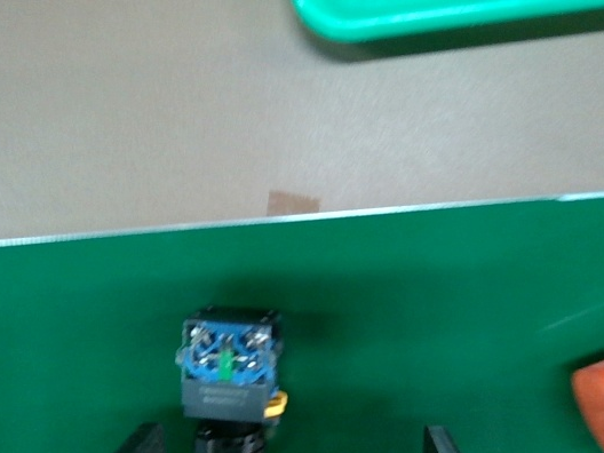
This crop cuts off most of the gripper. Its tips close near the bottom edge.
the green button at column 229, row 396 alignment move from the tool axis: 2.7 cm left and 1.2 cm up
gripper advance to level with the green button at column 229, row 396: 1.0 cm
